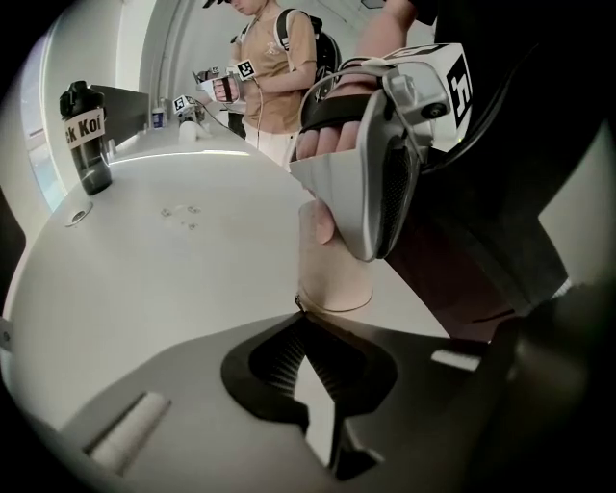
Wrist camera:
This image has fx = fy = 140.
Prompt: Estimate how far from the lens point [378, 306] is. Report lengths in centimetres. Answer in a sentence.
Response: Its depth is about 16.0 centimetres.

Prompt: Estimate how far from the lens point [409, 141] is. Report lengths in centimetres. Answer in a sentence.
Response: Its depth is about 8.3 centimetres.

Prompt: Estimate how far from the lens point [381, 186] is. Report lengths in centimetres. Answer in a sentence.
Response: Its depth is about 8.0 centimetres.

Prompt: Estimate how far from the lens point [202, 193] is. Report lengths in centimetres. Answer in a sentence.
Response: Its depth is about 20.4 centimetres.

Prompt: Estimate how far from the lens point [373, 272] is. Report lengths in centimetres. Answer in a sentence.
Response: Its depth is about 20.1 centimetres.

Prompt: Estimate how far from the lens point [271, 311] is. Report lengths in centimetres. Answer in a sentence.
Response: Its depth is about 11.8 centimetres.

